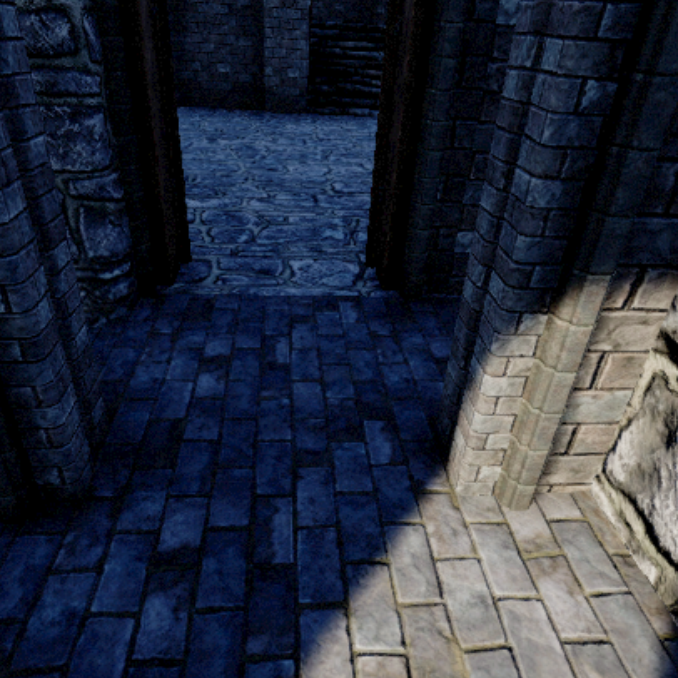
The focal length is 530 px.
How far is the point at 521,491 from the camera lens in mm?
2317

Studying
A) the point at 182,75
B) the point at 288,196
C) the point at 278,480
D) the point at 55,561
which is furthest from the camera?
the point at 182,75

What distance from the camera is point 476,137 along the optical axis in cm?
385

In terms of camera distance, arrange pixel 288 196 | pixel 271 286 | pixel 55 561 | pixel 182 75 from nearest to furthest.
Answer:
pixel 55 561 → pixel 271 286 → pixel 288 196 → pixel 182 75

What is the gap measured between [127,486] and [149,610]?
660mm

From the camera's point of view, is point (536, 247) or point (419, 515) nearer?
point (536, 247)

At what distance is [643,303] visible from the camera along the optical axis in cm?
203

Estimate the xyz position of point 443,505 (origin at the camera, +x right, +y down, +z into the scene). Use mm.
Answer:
(476, 764, 2388)

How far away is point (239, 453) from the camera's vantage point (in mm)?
2612

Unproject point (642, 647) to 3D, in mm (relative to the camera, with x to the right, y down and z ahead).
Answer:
(1085, 1107, 1841)

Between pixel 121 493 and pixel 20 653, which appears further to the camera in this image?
pixel 121 493

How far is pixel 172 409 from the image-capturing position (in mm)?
2886

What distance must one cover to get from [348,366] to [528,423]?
1414 millimetres

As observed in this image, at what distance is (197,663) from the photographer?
170 cm

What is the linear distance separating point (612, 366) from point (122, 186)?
3.18 metres

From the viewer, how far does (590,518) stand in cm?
237

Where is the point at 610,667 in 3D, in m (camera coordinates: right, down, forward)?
(0.94, 1.14, 1.77)

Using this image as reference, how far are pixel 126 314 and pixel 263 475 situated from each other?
193 cm

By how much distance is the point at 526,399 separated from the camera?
7.16ft

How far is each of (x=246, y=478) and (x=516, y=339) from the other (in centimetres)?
136

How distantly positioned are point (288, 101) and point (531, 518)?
1260 cm

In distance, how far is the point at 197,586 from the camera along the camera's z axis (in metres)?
1.95

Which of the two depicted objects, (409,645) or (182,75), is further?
(182,75)
